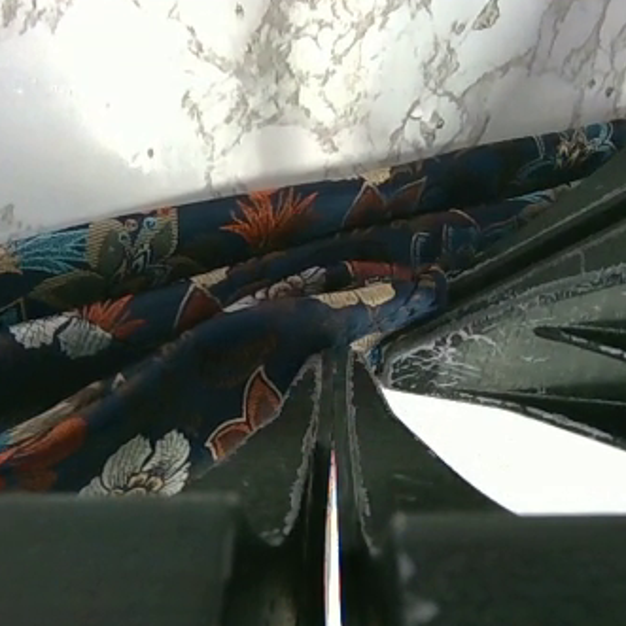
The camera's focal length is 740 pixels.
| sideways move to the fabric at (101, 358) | 1.7 inches left |
